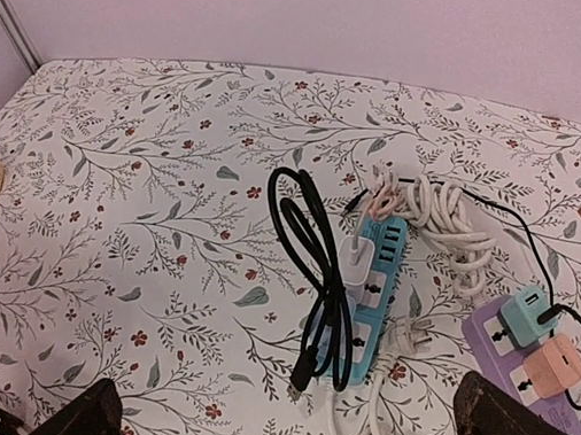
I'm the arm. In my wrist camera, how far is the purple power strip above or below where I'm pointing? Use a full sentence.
Measured in the wrist cam image, the purple power strip's vertical distance from the end effector's aim line is 166 mm down.

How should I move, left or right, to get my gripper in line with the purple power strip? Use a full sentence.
To reach the purple power strip, the hand has to go right.

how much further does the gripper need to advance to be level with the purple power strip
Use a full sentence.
Counting only the direction the gripper points, the purple power strip is ahead of the jaw tips by 77 mm.

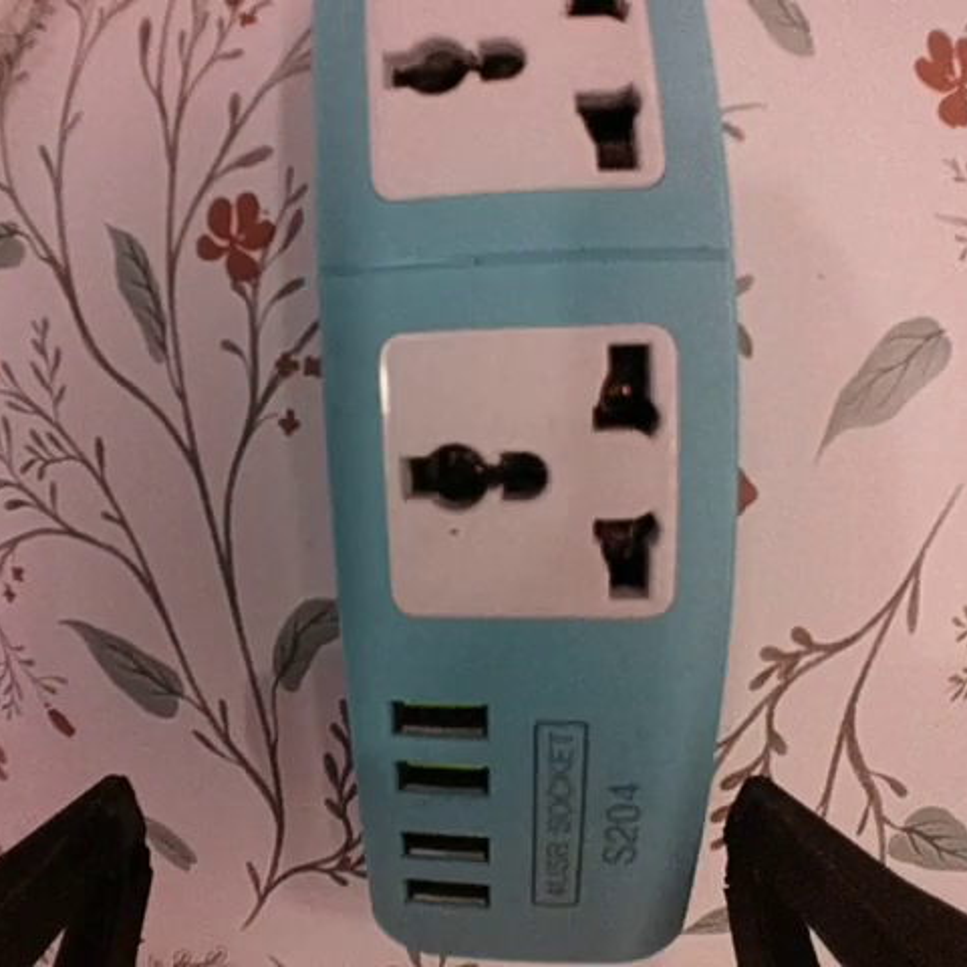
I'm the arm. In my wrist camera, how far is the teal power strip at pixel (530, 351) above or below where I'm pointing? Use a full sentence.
Measured in the wrist cam image, the teal power strip's vertical distance from the end effector's aim line is 67 mm up.

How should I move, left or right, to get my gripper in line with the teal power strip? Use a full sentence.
To reach the teal power strip, the hand has to go right.

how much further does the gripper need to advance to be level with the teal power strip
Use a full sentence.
Counting only the direction the gripper points, the teal power strip is ahead of the jaw tips by 12 mm.

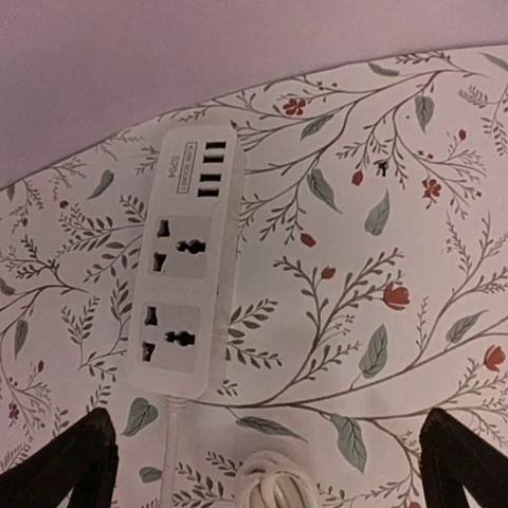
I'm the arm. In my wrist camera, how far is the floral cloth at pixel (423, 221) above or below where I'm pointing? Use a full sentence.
Measured in the wrist cam image, the floral cloth's vertical distance from the end effector's aim line is 14 mm up.

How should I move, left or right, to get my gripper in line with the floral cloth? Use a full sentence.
To reach the floral cloth, the hand has to go right.

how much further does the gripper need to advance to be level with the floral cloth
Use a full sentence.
Counting only the direction the gripper points, the floral cloth is ahead of the jaw tips by 135 mm.

